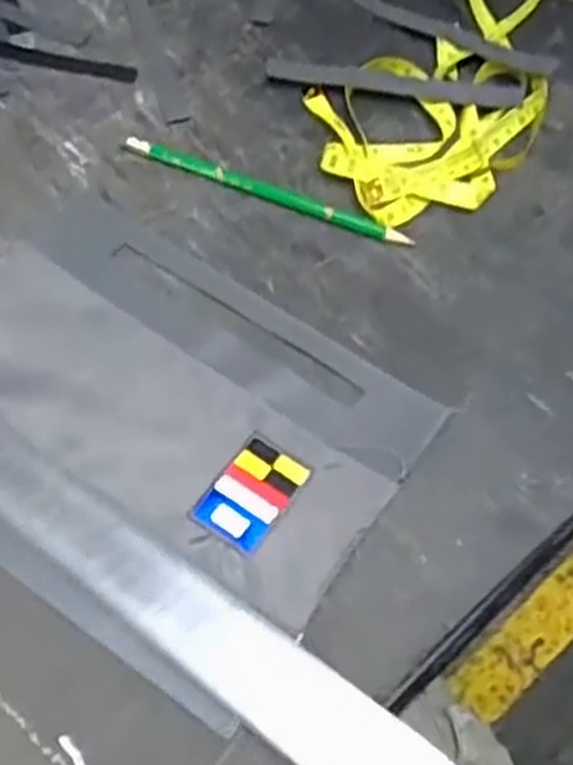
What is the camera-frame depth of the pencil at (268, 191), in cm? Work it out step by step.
Edge pixels: (124, 140), (414, 244)
Real span across the line of sight ≈ 16.2 cm
Span in pixels = √((414 − 124)² + (244 − 140)²) = 308 px
Focal length ≈ 880 px
Distance from the camera = focal length × real span ÷ span in pixels = 880 × 16.2 ÷ 308 = 46.3 cm
